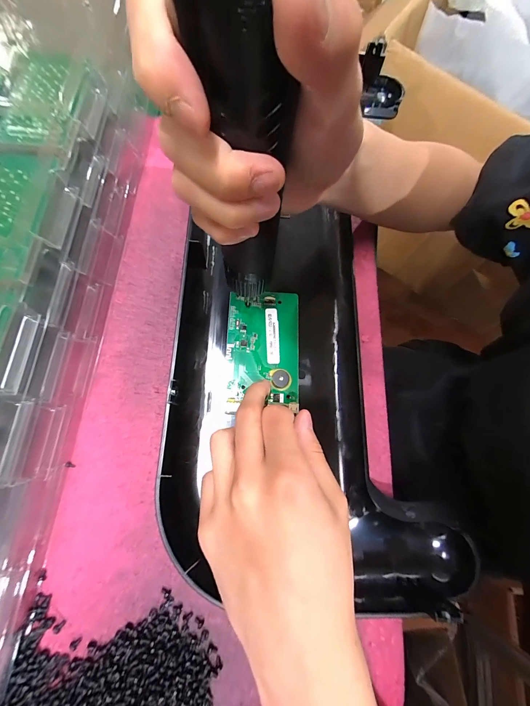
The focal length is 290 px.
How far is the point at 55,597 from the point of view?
0.195 m

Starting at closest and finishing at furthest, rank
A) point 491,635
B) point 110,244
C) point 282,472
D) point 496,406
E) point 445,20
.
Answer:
1. point 282,472
2. point 110,244
3. point 496,406
4. point 445,20
5. point 491,635

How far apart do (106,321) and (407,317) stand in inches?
24.93

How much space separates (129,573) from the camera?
20.1 centimetres

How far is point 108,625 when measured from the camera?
0.193m

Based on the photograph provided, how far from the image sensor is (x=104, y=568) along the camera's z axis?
0.201 meters

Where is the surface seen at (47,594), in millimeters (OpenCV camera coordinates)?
(-144, 160, 195)

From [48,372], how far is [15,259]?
0.082 metres

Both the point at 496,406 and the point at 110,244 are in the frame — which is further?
the point at 496,406

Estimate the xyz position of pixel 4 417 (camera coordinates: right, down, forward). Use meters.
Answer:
(-0.171, 0.042, 0.193)

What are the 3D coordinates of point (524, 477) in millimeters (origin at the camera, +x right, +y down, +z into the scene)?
(217, 104, 246)

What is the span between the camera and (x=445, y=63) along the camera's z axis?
15.93 inches

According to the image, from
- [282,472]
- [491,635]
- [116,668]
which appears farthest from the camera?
[491,635]

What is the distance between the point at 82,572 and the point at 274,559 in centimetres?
14.9

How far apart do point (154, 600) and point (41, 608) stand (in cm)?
7.2

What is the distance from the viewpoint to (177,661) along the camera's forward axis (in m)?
0.186

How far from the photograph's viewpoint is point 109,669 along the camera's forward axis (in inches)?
7.17

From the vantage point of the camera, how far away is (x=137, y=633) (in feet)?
0.623

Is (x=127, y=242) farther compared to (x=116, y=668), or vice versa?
(x=127, y=242)

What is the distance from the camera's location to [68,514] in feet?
0.686

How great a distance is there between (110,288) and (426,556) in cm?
32.3

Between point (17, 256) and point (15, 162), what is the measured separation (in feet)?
0.278

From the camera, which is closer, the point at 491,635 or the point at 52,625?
the point at 52,625
